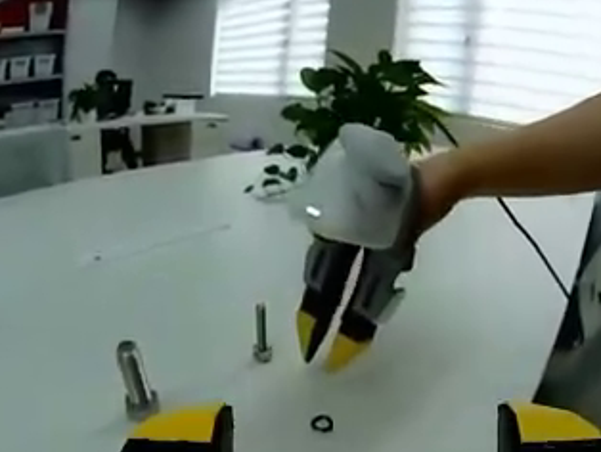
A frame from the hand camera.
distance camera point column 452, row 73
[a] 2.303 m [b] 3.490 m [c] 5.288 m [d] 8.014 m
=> [a]
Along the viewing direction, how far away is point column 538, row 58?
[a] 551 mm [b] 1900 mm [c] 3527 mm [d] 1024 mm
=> [b]
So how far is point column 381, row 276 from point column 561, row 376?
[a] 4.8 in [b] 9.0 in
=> [b]
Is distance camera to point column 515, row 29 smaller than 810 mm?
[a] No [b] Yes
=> [a]
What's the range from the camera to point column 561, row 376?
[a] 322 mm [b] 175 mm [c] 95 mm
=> [a]
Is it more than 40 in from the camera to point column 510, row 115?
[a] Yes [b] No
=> [a]
